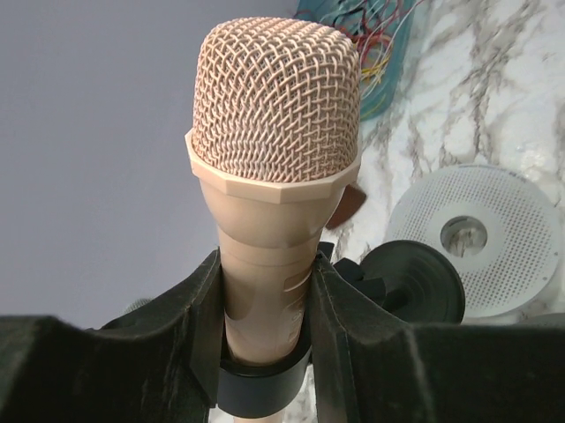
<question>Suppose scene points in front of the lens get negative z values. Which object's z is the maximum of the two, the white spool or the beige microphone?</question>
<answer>the beige microphone</answer>
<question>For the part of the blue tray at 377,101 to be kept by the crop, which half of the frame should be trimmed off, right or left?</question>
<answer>left</answer>
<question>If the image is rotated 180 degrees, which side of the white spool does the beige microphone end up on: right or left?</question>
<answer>right</answer>
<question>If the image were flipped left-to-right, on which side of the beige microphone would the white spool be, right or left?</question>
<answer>left</answer>
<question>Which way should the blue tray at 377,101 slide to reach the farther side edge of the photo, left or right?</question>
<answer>left</answer>
